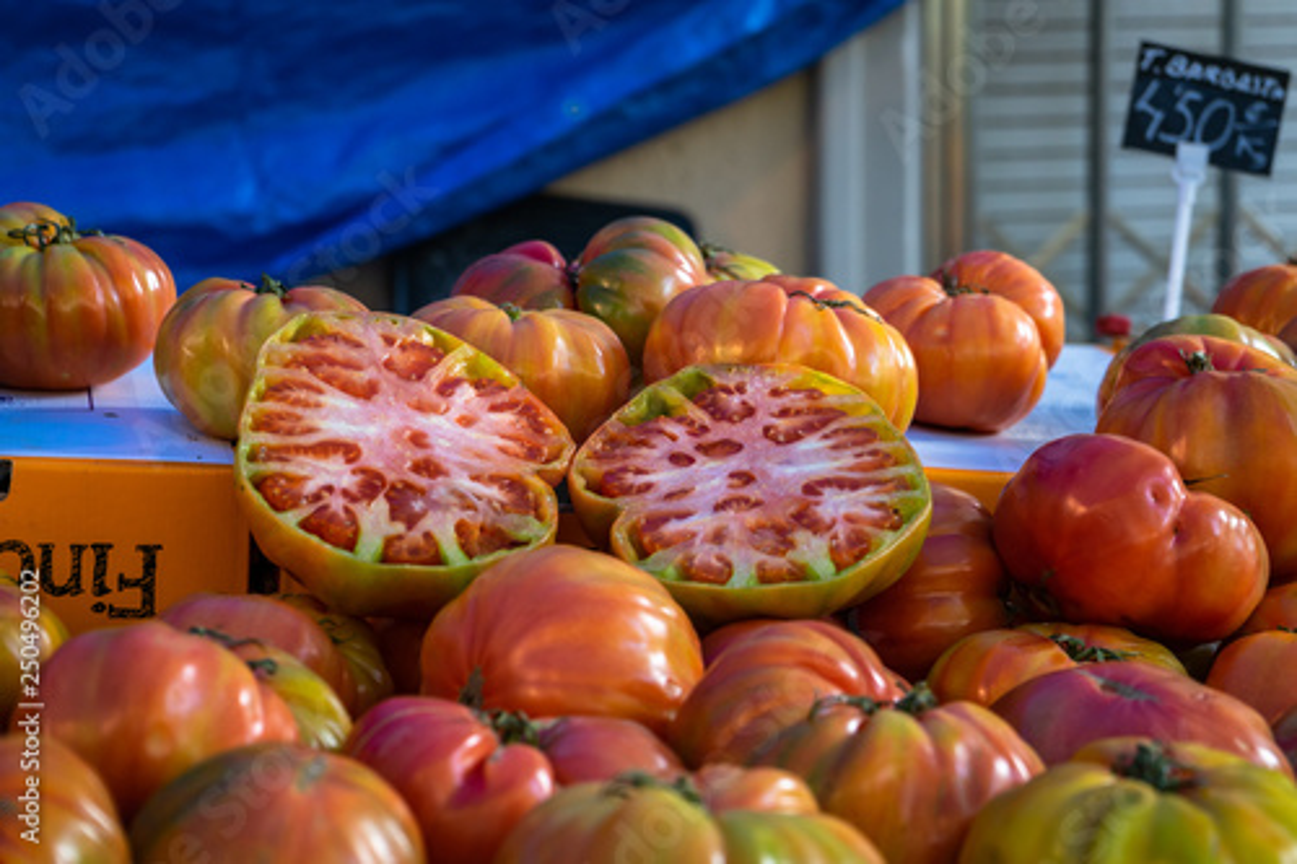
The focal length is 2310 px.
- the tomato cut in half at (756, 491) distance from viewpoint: 83.6 centimeters
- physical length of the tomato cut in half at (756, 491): 13.2 centimeters
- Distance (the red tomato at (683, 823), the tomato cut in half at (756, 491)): 28.4 centimeters
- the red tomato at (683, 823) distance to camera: 56.4 centimeters
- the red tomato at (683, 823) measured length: 8.7 centimeters
